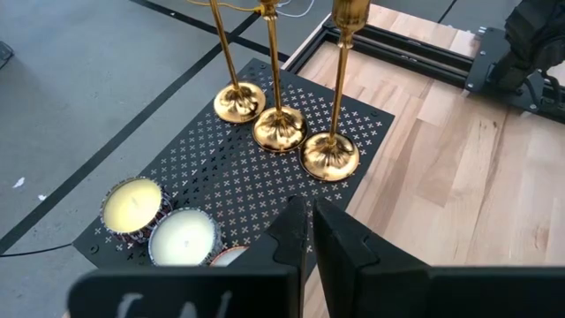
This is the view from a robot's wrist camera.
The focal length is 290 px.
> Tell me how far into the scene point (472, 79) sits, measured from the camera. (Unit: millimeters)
543mm
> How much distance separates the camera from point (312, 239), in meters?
0.285m
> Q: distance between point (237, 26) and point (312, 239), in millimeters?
2084mm
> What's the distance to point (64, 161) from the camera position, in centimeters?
148.4cm
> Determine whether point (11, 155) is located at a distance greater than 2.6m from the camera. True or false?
false
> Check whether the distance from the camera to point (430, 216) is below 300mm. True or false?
false
